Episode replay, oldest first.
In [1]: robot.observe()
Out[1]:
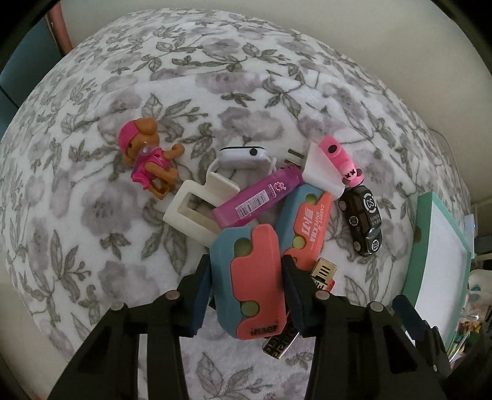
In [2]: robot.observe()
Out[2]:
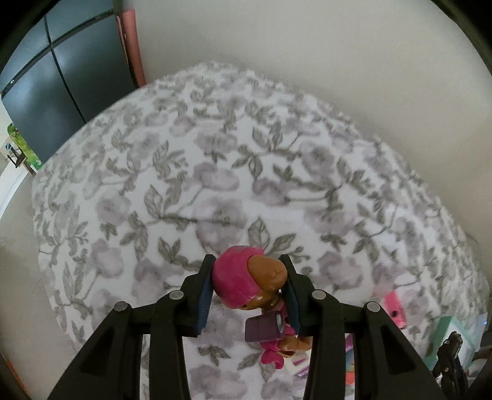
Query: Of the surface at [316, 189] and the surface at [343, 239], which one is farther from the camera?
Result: The surface at [316, 189].
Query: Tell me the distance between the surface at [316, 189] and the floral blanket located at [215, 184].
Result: 14.0 centimetres.
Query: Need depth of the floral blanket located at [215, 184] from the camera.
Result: 25.1 centimetres.
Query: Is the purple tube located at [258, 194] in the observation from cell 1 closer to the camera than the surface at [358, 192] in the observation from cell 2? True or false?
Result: True.
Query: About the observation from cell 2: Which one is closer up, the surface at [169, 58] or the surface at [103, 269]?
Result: The surface at [103, 269].
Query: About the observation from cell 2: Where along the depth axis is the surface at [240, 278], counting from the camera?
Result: 8.7 centimetres.
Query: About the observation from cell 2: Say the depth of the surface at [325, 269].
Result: 20.2 centimetres.
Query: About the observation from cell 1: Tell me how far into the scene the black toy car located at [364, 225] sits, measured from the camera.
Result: 14.9 centimetres.
